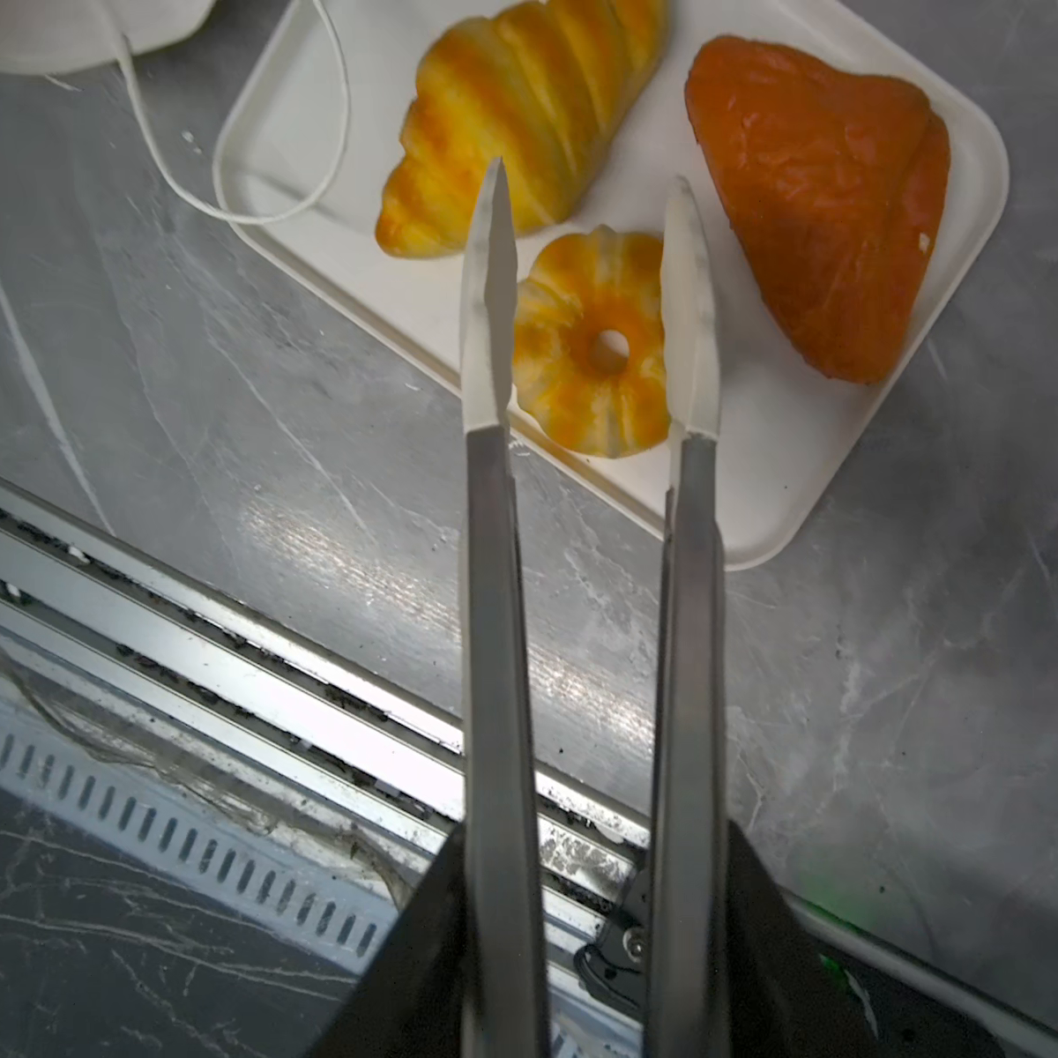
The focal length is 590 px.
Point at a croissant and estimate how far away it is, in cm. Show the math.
Location: (532, 78)
Edge pixels: (416, 95), (606, 149)
Size in the image = √((606 - 416)² + (149 - 95)²) = 198 px
Actual size ≈ 7.7 cm
Depth = focal length × actual size / size in the image = 590 × 7.7 / 198 = 22.9 cm
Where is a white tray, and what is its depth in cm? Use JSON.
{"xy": [796, 416], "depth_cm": 27.6}
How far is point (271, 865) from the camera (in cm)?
29.2
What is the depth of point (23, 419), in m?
0.287
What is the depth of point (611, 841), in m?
0.296
